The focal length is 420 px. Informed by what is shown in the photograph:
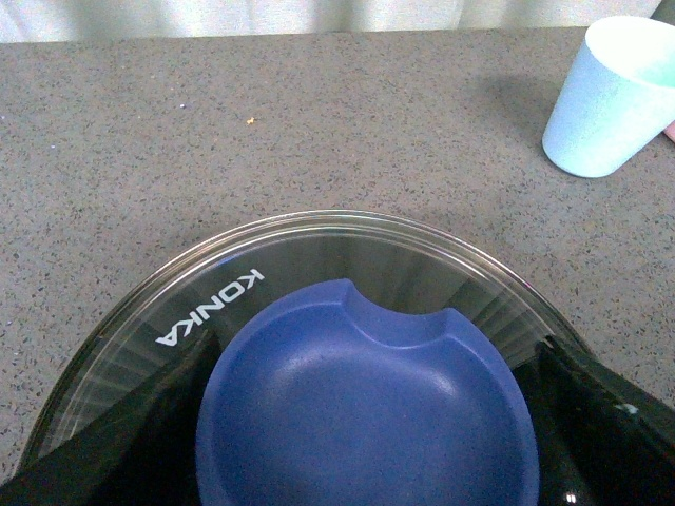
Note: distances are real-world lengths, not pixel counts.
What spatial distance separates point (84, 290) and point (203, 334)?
0.572 feet

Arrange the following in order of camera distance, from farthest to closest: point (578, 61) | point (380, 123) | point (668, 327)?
point (380, 123)
point (578, 61)
point (668, 327)

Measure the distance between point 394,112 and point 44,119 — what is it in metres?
0.263

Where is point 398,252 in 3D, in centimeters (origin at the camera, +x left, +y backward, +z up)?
(-2.2, -15.4, 0.3)

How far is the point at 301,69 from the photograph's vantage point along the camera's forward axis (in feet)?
1.180

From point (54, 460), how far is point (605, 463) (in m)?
0.093

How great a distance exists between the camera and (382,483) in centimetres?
7.7

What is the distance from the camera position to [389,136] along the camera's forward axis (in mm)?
316

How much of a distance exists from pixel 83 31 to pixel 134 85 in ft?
0.296

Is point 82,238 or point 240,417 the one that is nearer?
point 240,417

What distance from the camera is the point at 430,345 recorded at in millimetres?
83

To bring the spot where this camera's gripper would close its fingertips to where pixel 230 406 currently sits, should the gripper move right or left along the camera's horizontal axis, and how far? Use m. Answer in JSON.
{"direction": "left", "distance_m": 0.029}

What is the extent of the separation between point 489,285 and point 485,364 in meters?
0.074

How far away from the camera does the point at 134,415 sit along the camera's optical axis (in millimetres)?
70

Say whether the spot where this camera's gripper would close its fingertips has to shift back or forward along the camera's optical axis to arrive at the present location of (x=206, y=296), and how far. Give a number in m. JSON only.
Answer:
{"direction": "forward", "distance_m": 0.038}

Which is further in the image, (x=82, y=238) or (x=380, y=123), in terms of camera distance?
(x=380, y=123)

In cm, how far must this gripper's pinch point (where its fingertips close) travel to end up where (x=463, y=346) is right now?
2.6

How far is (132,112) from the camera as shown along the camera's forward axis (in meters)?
0.316

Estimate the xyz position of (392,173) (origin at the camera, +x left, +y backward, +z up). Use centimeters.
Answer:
(-3.9, -29.4, 6.0)

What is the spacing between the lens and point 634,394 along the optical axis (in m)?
0.076

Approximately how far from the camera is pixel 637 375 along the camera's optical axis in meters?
0.222

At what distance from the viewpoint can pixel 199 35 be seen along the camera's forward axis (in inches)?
14.94

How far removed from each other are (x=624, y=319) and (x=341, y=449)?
231 mm

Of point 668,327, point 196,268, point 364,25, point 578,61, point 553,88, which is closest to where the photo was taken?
point 196,268

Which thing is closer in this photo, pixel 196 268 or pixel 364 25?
pixel 196 268

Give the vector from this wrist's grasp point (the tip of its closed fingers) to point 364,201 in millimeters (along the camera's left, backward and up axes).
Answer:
(-9, -175, 59)

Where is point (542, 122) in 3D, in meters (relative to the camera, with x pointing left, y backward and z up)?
(-0.167, -0.339, 0.111)
